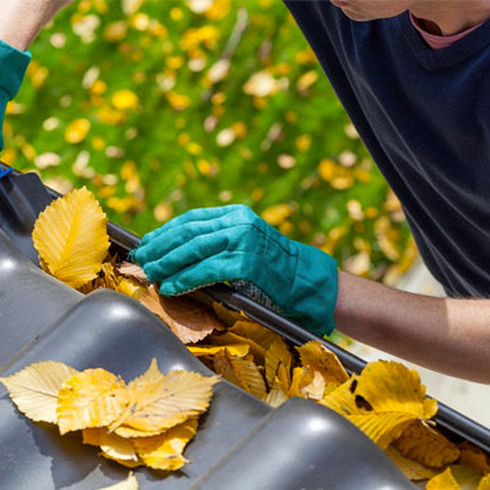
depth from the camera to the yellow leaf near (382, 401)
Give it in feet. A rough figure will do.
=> 3 feet
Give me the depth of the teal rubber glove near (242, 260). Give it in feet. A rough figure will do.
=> 4 feet
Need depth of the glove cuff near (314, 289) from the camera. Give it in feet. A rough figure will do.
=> 4 feet
